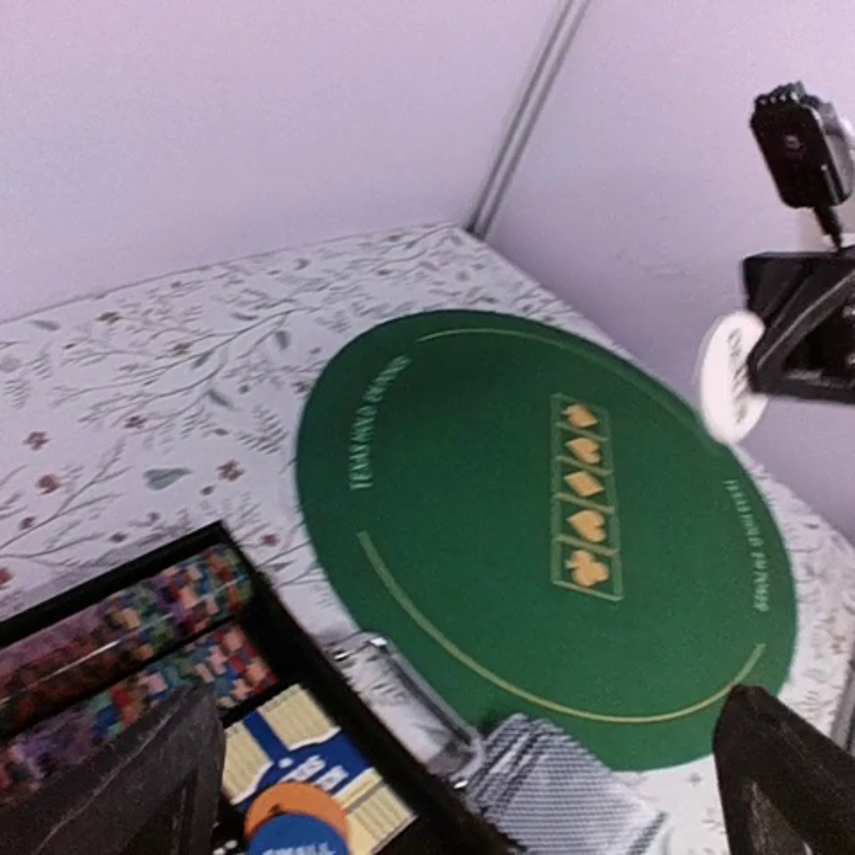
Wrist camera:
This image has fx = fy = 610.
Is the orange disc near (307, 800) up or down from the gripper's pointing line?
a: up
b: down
b

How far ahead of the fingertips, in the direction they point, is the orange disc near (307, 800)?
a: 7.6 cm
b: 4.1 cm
a

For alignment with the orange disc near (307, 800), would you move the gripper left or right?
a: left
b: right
a

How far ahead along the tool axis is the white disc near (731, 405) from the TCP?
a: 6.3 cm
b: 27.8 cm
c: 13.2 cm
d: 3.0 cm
c

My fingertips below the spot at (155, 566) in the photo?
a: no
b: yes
b

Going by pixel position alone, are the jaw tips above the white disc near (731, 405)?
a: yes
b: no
b

